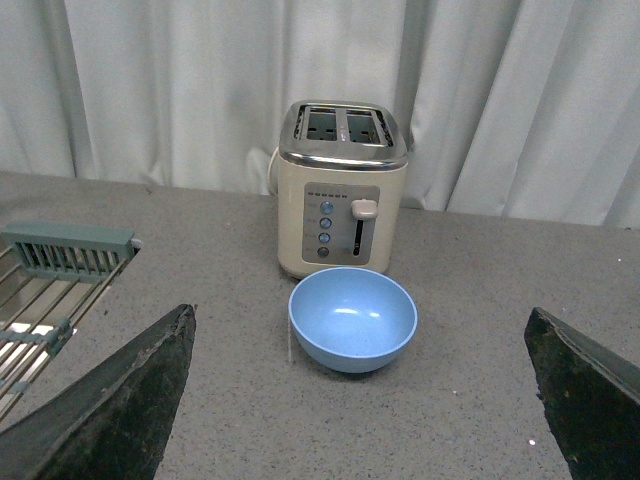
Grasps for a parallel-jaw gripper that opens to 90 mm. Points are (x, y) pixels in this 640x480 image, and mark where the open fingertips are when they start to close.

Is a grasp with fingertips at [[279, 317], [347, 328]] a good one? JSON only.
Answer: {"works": true}

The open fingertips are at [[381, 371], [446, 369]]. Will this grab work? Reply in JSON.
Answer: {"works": false, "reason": "finger_hits_object"}

